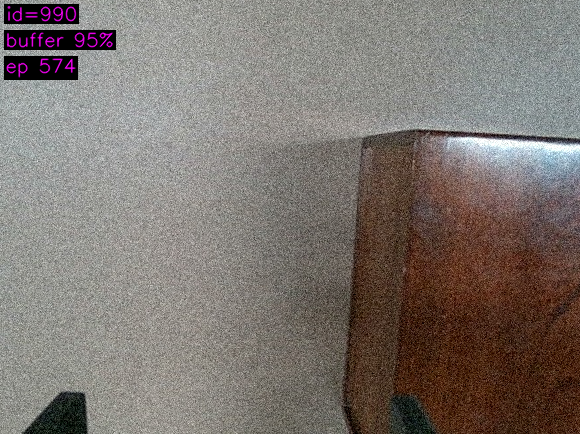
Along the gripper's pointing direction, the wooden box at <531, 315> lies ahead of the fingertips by 26 cm.
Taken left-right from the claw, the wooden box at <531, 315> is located 23 cm right.
